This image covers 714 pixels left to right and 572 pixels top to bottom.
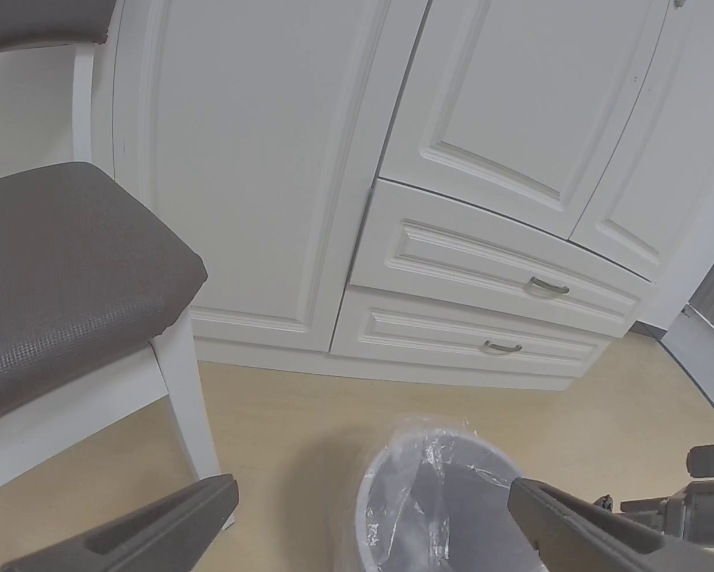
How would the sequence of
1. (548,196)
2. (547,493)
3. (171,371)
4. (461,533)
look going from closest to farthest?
1. (547,493)
2. (171,371)
3. (461,533)
4. (548,196)

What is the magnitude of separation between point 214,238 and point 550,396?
991 mm

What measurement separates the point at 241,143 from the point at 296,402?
19.06 inches

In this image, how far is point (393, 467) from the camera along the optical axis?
0.288m

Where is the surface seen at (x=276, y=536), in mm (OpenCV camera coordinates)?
(-129, 376, 356)

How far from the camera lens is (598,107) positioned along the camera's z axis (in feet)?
1.269

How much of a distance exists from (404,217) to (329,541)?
52.5cm

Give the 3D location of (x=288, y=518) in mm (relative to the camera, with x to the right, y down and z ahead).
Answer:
(-114, 364, 385)

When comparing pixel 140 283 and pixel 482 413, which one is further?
pixel 482 413

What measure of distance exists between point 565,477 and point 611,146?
733mm

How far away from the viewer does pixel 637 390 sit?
0.965m

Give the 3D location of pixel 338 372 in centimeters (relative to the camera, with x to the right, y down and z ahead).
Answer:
(-4.4, 19.7, 67.0)

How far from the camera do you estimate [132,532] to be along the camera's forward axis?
0.147 ft

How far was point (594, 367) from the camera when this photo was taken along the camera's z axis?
102.9 centimetres

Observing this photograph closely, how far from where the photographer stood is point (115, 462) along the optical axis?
0.373 m

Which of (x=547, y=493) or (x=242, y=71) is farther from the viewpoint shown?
(x=242, y=71)

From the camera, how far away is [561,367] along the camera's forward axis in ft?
2.417

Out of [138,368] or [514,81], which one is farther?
[514,81]

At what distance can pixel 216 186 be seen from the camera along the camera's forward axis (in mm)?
426

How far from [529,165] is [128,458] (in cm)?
83.5

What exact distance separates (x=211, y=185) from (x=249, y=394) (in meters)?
0.405

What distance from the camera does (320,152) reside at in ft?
1.369

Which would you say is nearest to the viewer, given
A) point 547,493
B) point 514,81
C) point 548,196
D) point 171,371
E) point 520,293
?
point 547,493
